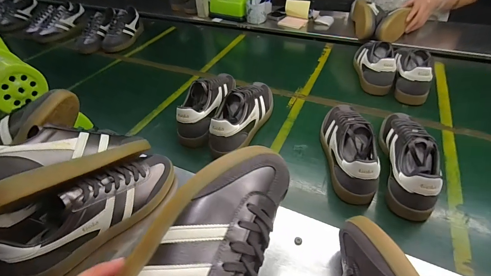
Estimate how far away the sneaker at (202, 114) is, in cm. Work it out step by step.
Edges: (222, 73), (184, 145)
True size parallel to the image plane ≈ 21.0 cm
Size in pixels = √((222 - 184)² + (145 - 73)²) = 81 px
Focal length ≈ 260 px
Depth = focal length × true size / size in pixels = 260 × 21.0 / 81 = 67.4 cm
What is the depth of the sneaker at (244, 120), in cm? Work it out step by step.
Edges: (267, 84), (212, 155)
True size parallel to the image plane ≈ 21.6 cm
Size in pixels = √((267 - 212)² + (155 - 84)²) = 90 px
Depth = focal length × true size / size in pixels = 260 × 21.6 / 90 = 62.4 cm
